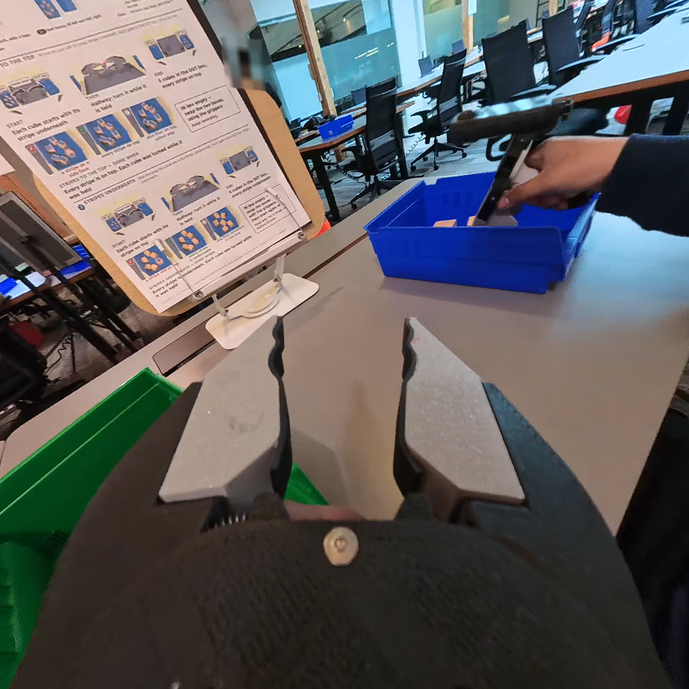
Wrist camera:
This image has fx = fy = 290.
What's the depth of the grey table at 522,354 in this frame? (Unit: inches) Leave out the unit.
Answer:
13.1
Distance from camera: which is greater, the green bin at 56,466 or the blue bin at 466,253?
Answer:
blue bin
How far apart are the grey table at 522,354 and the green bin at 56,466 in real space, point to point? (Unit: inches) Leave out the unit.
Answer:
20.8
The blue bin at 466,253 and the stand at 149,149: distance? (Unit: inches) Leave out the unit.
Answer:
17.9
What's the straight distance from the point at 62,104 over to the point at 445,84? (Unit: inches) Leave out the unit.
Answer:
156.9
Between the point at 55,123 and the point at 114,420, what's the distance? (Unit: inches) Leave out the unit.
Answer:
14.1
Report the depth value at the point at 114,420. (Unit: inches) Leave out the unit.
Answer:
13.5
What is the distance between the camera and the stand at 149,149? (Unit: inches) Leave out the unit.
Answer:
15.2
